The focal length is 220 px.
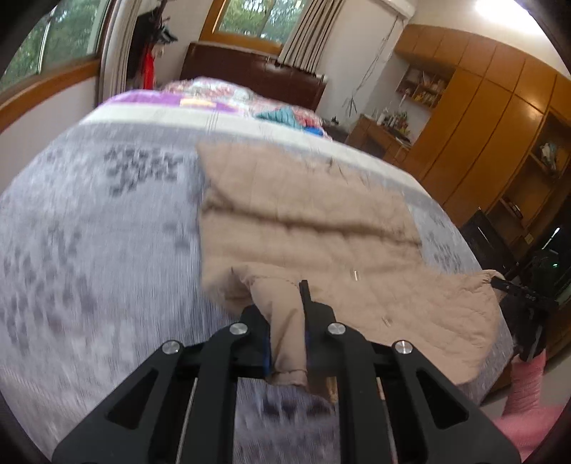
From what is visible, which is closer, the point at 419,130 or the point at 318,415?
the point at 318,415

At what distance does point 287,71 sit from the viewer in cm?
211.4

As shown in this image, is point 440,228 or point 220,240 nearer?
point 220,240

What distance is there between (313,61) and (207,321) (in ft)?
9.498

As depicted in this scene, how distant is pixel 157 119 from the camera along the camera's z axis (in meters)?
0.493

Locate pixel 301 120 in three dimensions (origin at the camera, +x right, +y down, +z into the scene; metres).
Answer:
(0.114, -0.923, 1.612)

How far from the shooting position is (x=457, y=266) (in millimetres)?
500

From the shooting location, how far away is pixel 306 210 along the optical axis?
34.6cm

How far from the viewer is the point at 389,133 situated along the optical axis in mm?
2264

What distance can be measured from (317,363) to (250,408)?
0.517 ft

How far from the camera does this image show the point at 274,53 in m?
1.937

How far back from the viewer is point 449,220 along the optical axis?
0.753 meters

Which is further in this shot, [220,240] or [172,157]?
[172,157]

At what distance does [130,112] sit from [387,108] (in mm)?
3210

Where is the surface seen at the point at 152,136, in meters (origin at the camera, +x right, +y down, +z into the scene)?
(-0.323, -0.235, 0.415)

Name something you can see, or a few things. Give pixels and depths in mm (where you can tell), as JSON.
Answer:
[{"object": "dark headboard", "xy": [257, 74], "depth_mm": 2089}, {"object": "grey patterned bedspread", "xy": [89, 232]}, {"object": "large tan quilted coat", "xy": [314, 228], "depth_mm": 341}]

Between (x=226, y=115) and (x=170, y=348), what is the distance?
0.750m

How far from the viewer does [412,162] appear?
6.366 feet
